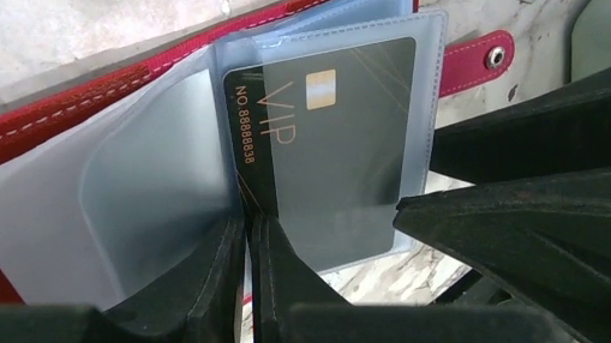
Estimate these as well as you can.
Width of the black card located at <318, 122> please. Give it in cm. roughly 5.3 cm
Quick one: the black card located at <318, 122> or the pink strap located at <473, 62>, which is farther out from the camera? the pink strap
